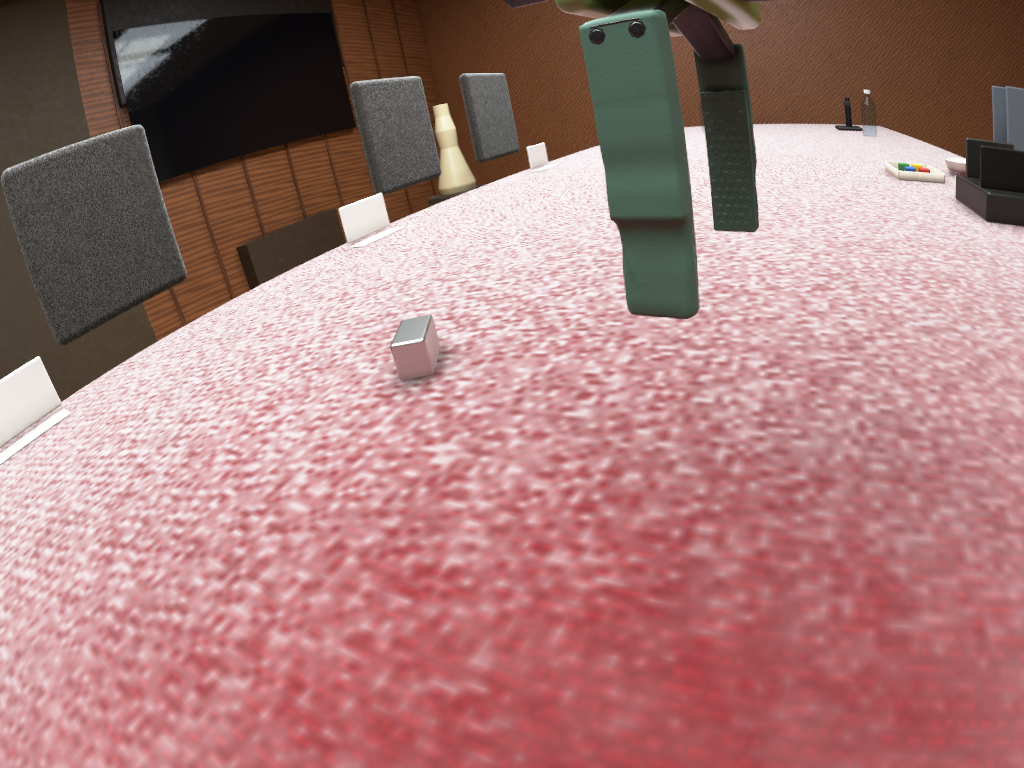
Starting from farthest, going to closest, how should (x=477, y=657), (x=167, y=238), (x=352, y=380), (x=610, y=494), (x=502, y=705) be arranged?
(x=167, y=238), (x=352, y=380), (x=610, y=494), (x=477, y=657), (x=502, y=705)

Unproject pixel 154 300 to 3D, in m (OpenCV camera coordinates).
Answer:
(-2.490, -0.582, 3.100)

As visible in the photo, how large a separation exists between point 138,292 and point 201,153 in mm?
2597

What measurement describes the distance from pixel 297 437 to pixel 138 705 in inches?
9.26

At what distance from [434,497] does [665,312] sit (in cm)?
18.3

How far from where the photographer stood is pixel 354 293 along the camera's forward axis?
722 millimetres

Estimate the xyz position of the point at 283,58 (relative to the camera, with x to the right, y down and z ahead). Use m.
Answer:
(-1.930, -2.749, 3.626)

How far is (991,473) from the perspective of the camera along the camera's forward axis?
0.662 feet

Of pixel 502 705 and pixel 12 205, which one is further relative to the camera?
pixel 12 205

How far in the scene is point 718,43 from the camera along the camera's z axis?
7.32 inches

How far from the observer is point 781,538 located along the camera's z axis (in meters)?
0.21

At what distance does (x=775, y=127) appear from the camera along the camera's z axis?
2.55 metres

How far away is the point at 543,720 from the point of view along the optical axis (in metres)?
0.16

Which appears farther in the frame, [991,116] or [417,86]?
[991,116]

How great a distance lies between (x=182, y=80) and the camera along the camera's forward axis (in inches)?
114.12

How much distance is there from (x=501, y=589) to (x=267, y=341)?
1.683 feet

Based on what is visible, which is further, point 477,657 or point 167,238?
point 167,238

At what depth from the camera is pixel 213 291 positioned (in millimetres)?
3526

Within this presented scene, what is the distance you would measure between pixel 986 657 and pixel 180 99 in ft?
14.32

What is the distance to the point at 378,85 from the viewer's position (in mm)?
2098

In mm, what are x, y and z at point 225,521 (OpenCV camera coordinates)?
(-185, 89, 302)

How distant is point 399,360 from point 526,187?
3.583 ft

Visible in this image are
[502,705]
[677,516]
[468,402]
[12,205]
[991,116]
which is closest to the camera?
[502,705]
